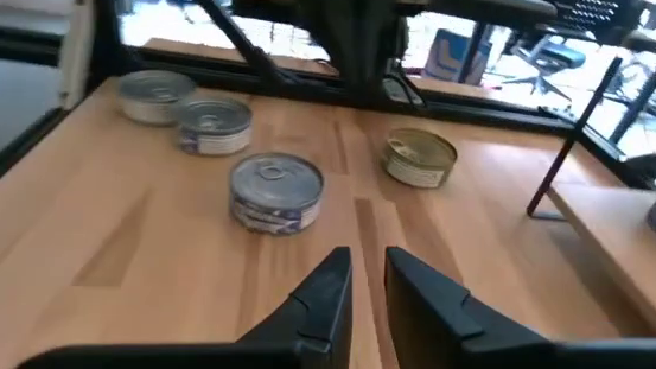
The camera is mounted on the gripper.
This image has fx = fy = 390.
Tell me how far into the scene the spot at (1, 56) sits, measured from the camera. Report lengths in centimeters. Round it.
~51 centimeters

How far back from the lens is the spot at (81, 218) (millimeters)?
~311 millimeters

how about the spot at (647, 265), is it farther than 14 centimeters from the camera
yes

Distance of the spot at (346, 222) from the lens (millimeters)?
~365 millimeters

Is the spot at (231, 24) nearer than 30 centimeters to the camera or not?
no

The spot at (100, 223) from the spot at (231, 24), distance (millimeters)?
~318 millimeters

